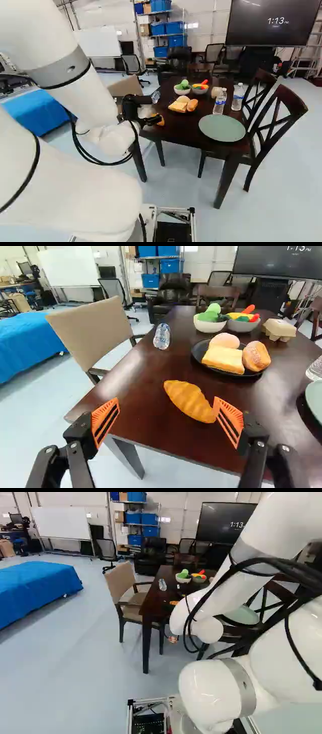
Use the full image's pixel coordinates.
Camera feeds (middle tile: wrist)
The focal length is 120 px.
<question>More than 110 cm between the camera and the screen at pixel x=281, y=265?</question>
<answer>yes</answer>
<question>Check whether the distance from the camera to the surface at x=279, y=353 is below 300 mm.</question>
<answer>no</answer>
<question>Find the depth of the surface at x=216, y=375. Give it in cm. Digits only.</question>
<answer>36</answer>
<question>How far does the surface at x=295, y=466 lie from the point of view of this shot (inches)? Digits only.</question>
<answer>3</answer>
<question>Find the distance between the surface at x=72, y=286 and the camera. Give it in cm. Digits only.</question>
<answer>377</answer>
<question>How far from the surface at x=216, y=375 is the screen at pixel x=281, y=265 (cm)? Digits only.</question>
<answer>334</answer>
